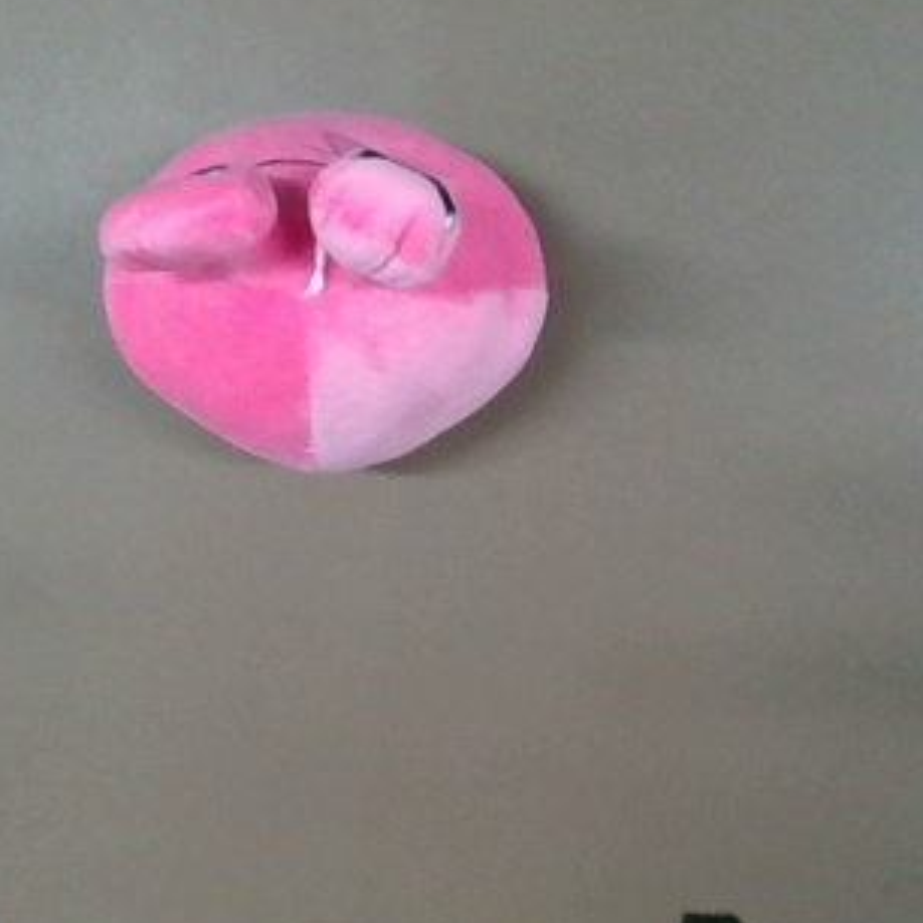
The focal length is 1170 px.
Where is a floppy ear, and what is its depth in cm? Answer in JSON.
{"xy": [197, 221], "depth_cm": 38.5}
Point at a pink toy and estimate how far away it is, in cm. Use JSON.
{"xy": [324, 282], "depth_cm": 42.3}
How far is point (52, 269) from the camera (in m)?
0.580
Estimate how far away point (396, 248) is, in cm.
38.4
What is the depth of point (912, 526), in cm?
55.0
